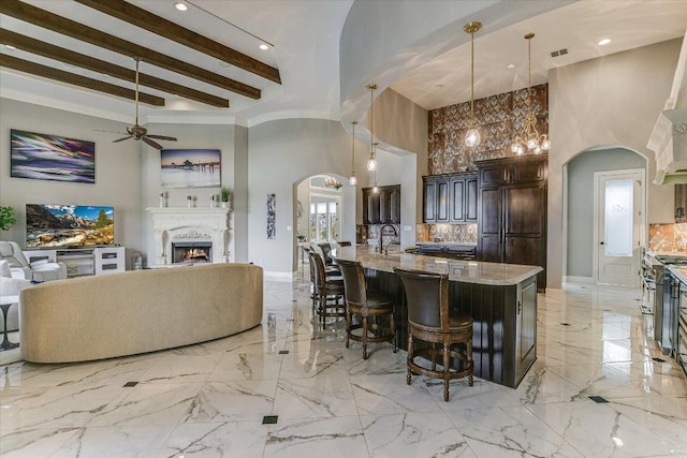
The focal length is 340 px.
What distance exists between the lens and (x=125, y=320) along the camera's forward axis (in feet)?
11.2

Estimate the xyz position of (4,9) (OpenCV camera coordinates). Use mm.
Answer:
(-4229, -2748, 4273)

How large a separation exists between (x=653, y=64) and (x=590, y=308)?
3.98 meters

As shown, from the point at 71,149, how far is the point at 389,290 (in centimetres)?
812

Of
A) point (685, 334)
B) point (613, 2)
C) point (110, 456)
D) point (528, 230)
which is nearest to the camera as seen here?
point (110, 456)

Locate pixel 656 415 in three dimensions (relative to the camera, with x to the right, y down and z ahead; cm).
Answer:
(217, 130, 238)

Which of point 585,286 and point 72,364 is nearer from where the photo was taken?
point 72,364

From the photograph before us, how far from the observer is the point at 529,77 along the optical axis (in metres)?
6.40

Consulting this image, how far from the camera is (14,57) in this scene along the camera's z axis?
234 inches

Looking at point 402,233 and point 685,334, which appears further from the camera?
point 402,233

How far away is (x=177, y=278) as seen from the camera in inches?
145

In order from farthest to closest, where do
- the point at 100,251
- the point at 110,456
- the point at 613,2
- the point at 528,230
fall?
the point at 100,251 → the point at 528,230 → the point at 613,2 → the point at 110,456

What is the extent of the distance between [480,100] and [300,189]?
607 cm

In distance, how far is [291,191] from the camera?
8375 millimetres

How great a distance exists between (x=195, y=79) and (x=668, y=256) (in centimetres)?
793

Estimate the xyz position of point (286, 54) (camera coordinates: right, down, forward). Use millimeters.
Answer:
(-908, -2768, 5414)

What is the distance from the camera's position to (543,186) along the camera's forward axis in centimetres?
630

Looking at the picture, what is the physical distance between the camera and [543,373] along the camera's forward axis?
304 centimetres

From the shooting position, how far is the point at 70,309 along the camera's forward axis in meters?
3.18

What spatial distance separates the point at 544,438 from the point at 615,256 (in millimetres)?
6730

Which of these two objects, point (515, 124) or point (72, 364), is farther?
point (515, 124)

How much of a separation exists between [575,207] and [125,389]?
8599mm

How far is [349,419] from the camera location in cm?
233
